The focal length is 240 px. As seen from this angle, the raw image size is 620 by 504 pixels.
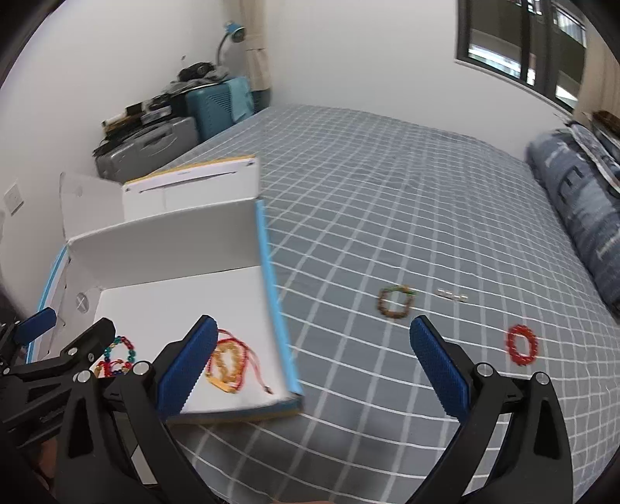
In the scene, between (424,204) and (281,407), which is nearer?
(281,407)

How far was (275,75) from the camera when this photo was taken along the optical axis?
1.06 metres

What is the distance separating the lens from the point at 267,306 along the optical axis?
1.029ft

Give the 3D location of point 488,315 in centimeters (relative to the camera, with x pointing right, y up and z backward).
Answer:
(27.2, -10.0, -29.7)

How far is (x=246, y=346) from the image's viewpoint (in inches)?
10.60

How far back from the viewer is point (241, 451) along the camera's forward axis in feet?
0.57

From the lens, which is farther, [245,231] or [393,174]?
[393,174]

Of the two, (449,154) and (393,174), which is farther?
(449,154)

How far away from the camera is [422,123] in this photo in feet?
3.15

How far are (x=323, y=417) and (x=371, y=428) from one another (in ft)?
0.17

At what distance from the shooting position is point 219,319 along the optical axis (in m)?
0.29

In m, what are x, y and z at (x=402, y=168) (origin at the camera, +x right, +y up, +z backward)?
(0.277, 0.270, -0.700)

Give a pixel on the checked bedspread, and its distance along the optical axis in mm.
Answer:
[388, 186], 601 mm

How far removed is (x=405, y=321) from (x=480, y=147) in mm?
1011

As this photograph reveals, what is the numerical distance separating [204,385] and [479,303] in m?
0.41

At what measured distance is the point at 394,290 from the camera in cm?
33.8

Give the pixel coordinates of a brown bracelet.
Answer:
[396, 301]

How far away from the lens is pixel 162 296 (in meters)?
0.31

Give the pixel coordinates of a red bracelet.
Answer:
[522, 344]

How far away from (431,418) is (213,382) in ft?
0.84
